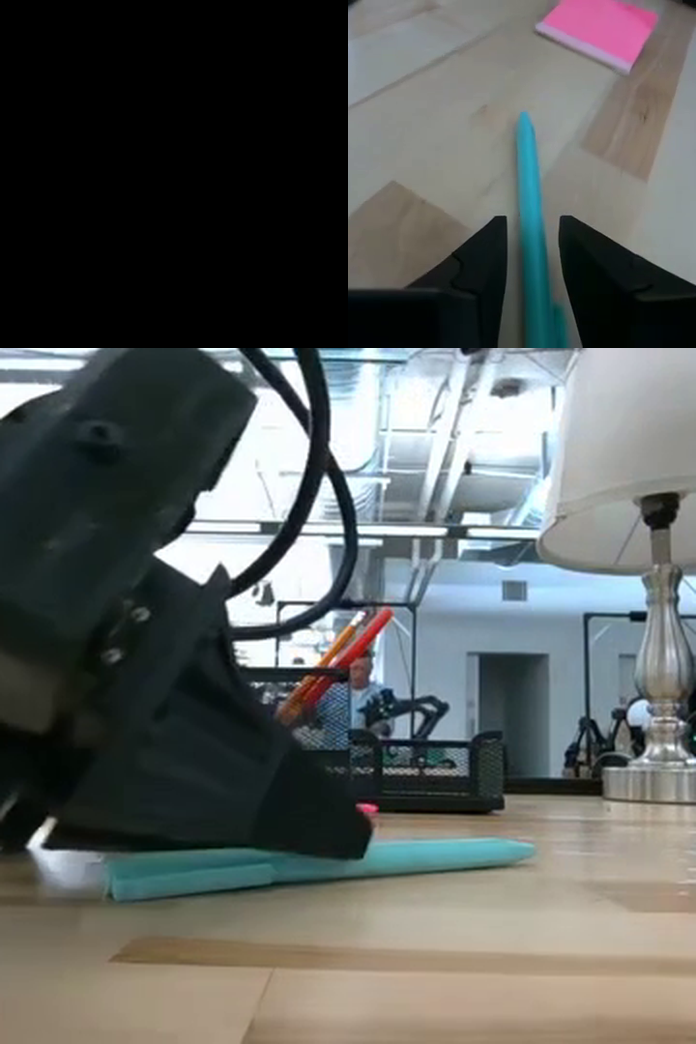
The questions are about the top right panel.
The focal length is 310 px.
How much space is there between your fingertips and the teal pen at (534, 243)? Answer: 0.6 cm.
